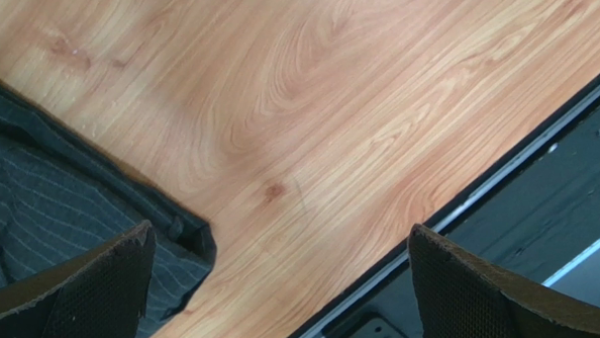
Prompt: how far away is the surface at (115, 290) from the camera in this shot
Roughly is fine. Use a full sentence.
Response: The surface at (115, 290) is at a depth of 0.11 meters.

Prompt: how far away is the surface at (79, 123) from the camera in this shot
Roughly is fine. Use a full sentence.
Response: The surface at (79, 123) is at a depth of 0.29 meters.

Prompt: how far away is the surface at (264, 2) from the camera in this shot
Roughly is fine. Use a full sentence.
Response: The surface at (264, 2) is at a depth of 0.28 meters.

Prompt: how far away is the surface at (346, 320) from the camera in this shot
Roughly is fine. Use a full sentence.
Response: The surface at (346, 320) is at a depth of 0.40 meters.

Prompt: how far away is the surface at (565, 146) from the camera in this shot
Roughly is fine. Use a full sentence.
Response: The surface at (565, 146) is at a depth of 0.37 meters.

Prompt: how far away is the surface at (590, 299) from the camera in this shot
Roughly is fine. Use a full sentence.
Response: The surface at (590, 299) is at a depth of 0.45 meters.

